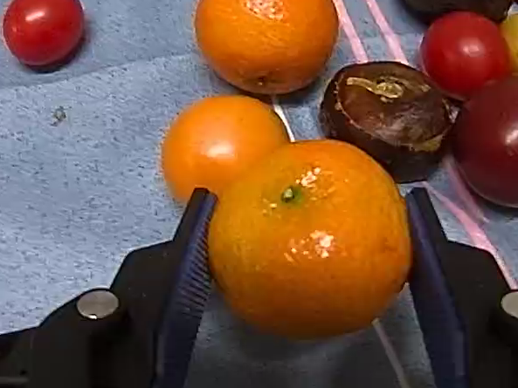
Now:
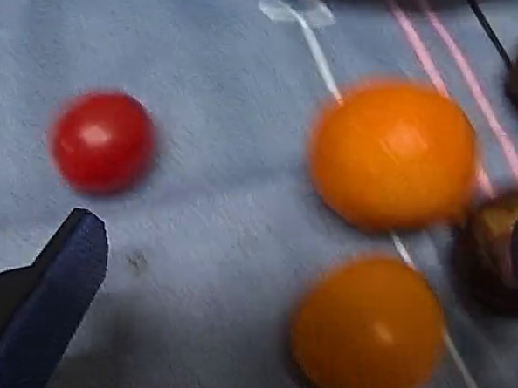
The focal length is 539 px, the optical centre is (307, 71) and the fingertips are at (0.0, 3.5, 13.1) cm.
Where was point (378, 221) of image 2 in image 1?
[245, 73]
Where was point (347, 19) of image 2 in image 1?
out of view
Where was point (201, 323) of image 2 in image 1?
[100, 158]
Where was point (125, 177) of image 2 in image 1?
[58, 54]
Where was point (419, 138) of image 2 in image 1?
out of view
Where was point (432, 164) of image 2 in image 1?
[288, 22]
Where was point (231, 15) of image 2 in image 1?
out of view
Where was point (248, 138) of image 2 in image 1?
[162, 28]
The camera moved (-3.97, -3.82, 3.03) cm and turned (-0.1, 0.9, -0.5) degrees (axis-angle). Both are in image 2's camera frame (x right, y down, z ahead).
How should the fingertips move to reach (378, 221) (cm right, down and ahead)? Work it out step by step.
Same point in image 1: (245, 73)
Lens distortion: small
Corrected for the turn = (245, 73) rotated by (0.1, -0.9, 0.5) degrees = (236, 71)
Disparity in y = 71 - 221 = -150 px
Pixels from centre = 71 - 71 = 0 px
Depth = (focal length × move down - pixels from centre × move ahead) / disparity = (539 × (-3.82) - 0 × 3.03) / (-150) = (-2058.98 - 0) / (-150) = -2058.98 / (-150) = 13.7 cm
Right of the camera ≈ 1.9 cm
Down from the camera ≈ 4.0 cm
From the fingertips = (right, down, depth) - fingertips = (1.9, 4.0, 13.7) - (0.0, 3.5, 13.1) = (1.9, 0.5, 0.6) cm
Between the fingers? yes
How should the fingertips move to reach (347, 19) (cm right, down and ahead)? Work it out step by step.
Same point in image 1: out of view, so can't triangulate
Estimated depth ≈ 19.9 cm
Right of the camera = (x - centre x) × depth / focal length = (347 - 307) × 19.9 / 539 = 1.5 cm
Down from the camera = (y - centre y) × depth / focal length = (19 - 71) × 19.9 / 539 = -1.9 cm
From the fingertips = (right, down, depth) - fingertips = (1.5, -1.9, 19.9) - (0.0, 3.5, 13.1) = (1.5, -5.4, 6.8) cm
Between the fingers? no
